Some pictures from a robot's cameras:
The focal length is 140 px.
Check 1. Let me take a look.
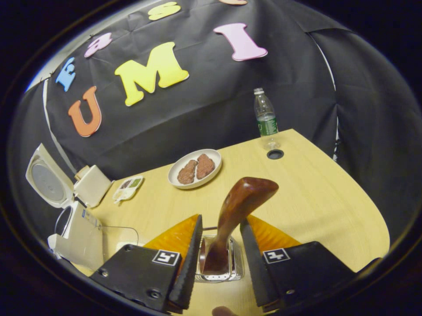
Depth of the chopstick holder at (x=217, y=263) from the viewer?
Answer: 4.4 in.
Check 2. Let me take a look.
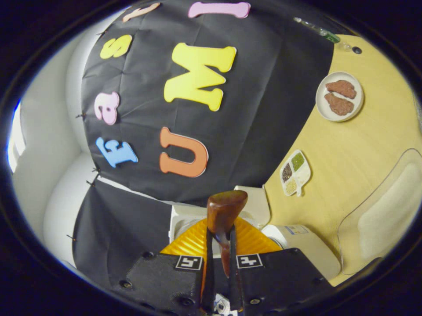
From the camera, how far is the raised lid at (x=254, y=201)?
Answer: 24.9 in.
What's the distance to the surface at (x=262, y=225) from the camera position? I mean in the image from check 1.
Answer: 4.3 in.
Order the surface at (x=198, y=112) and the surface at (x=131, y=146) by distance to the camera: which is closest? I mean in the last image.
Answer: The surface at (x=198, y=112).
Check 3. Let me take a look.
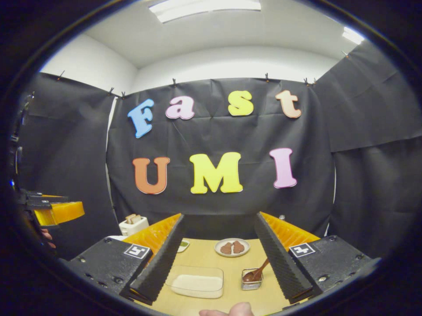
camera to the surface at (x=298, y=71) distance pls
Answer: 50.0 in.
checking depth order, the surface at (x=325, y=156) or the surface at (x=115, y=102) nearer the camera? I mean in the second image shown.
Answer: The surface at (x=325, y=156).
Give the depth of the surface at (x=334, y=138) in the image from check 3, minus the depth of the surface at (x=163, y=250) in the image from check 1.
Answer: 30.2 in.
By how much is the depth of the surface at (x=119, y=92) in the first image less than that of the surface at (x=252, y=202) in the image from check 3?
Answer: 13.7 in.
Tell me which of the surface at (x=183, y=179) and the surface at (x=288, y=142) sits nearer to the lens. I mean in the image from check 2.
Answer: The surface at (x=288, y=142).
